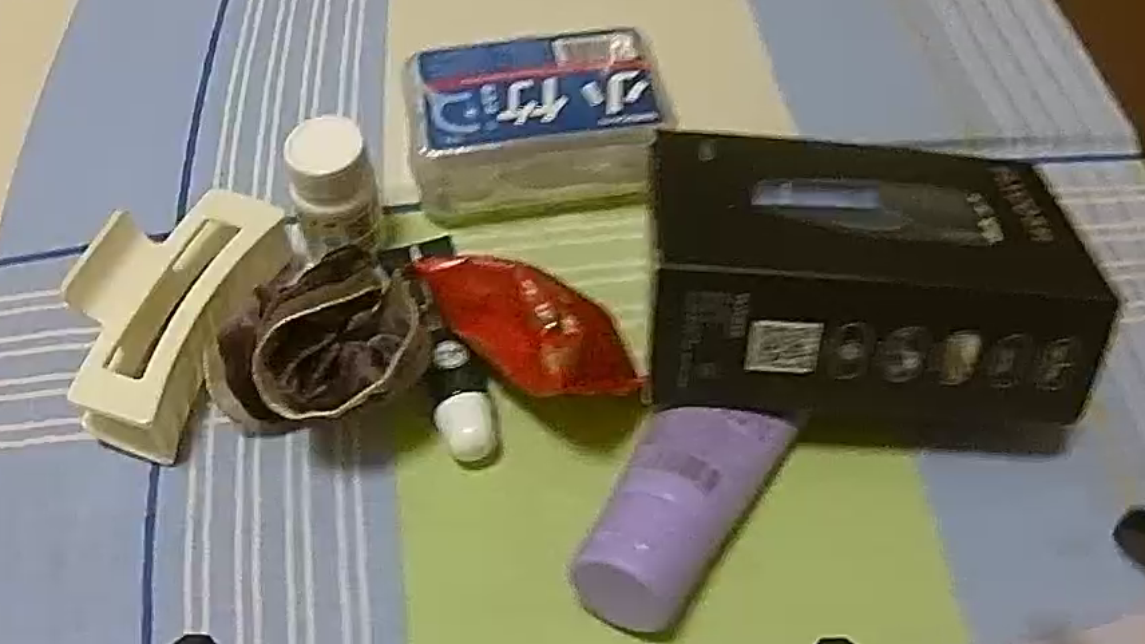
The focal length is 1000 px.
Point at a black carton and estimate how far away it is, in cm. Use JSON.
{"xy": [821, 277], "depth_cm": 23.4}
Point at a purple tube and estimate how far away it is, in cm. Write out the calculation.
Pixel: (696, 470)
Edge pixels: (597, 617), (735, 410)
Size in the image = sqrt((735 - 597)**2 + (617 - 410)**2) = 249 px
Physical size ~ 6.5 cm
Depth = focal length * physical size / size in the image = 1000 * 6.5 / 249 = 26.1 cm
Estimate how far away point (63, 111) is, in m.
0.361
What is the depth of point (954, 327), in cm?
23.7
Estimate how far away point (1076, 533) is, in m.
0.258
